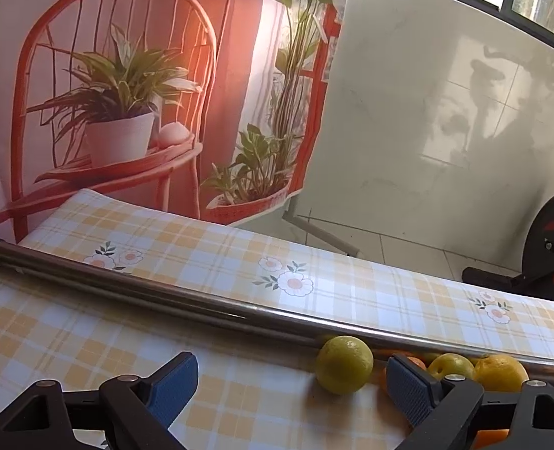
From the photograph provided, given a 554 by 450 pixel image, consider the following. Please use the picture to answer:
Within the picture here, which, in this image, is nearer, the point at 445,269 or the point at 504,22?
the point at 504,22

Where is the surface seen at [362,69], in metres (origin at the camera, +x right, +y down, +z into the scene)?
(0.284, -0.542, 1.188)

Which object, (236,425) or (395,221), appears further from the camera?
(395,221)

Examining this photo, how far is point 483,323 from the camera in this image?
39.0 cm

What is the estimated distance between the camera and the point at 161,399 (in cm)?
10.2

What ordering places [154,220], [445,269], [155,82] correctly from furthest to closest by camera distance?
[445,269] → [155,82] → [154,220]

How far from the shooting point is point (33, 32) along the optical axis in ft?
1.259

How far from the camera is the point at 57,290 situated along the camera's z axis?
318mm

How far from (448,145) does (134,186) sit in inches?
43.79

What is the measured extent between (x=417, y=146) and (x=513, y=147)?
0.404 metres

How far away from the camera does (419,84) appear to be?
1185mm

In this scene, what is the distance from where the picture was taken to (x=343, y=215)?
1468mm

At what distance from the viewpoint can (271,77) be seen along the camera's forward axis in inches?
34.28

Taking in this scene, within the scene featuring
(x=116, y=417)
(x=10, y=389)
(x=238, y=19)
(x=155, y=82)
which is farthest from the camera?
(x=238, y=19)

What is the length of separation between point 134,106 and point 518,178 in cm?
139.1

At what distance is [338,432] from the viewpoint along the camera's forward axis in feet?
0.820

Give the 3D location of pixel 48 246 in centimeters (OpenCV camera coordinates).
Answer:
(-26.3, 1.7, 37.3)

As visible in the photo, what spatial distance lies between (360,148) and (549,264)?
2.659 ft

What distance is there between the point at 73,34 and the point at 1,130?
0.559 ft

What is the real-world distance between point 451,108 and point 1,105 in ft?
4.304

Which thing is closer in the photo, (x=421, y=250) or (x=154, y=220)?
(x=154, y=220)

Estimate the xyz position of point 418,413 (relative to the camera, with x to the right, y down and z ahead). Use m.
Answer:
(0.044, 0.058, 0.100)

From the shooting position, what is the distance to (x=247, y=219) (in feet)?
3.439
